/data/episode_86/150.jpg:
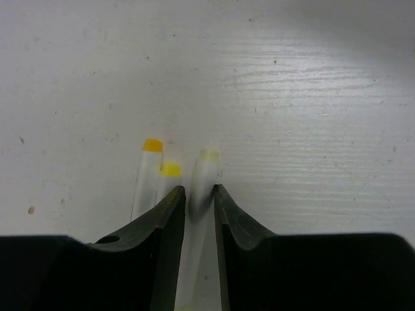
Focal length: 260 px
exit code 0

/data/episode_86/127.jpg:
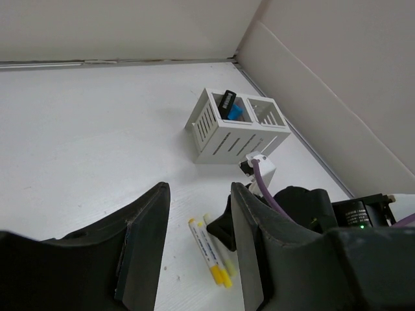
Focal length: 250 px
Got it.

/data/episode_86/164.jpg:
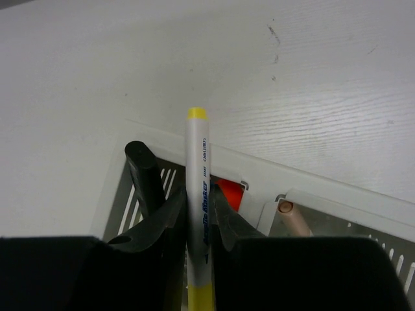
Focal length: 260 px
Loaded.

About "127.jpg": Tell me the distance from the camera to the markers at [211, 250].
About 45.8 centimeters from the camera.

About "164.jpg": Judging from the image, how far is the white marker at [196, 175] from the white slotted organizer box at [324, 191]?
I get 6.5 centimeters.

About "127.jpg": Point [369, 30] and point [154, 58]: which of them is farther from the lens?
Probably point [154, 58].

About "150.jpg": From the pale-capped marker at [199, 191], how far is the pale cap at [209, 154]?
Best guess: 2.2 centimeters.

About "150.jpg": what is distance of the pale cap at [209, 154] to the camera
That's 14.9 centimeters.

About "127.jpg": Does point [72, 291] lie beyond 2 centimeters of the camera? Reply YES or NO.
YES

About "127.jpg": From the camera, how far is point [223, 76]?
Its depth is about 83.9 centimeters.

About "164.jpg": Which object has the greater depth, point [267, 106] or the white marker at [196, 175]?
Point [267, 106], I'd say.

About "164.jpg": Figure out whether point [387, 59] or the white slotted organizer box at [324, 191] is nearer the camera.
The white slotted organizer box at [324, 191] is closest.

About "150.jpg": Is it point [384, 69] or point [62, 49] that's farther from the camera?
Point [62, 49] is the more distant one.

